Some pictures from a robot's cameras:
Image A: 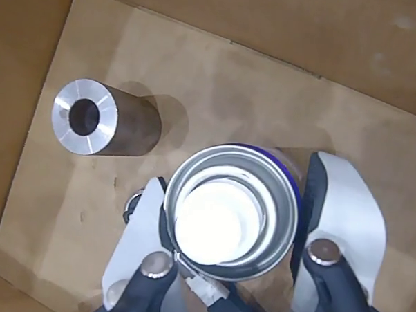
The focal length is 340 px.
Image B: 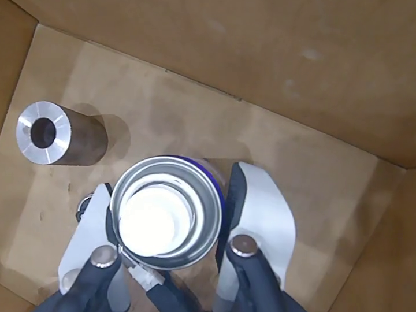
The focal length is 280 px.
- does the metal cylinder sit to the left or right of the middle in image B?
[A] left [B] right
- A
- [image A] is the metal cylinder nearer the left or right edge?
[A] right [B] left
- B
